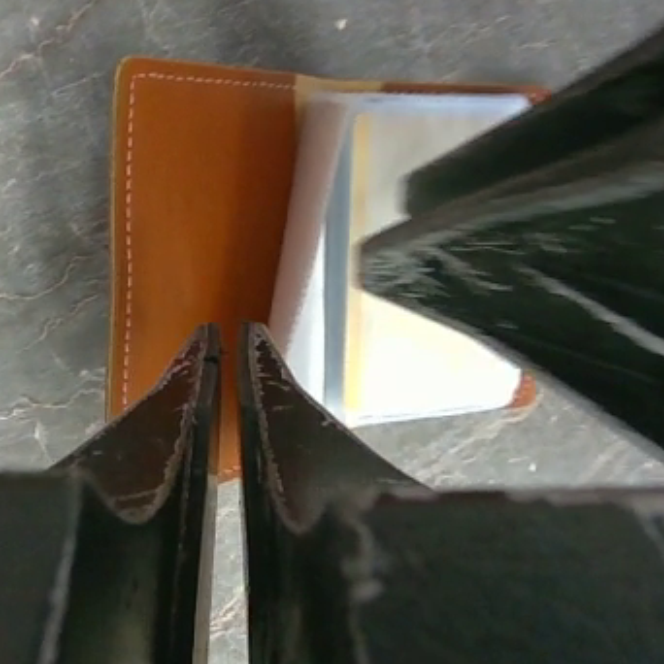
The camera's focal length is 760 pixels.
the brown card holder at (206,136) depth (from camera) ... 20.4 centimeters.
fingertip-to-brown card holder lateral offset ... Left 0.6 centimeters.
